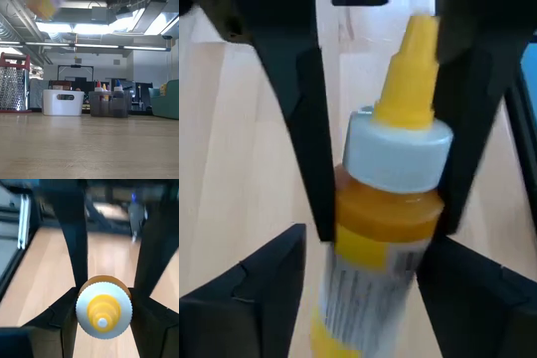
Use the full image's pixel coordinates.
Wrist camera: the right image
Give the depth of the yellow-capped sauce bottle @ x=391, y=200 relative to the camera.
9 centimeters
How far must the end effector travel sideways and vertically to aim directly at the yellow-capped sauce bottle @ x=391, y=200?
Right by 1 centimeter, up by 2 centimeters
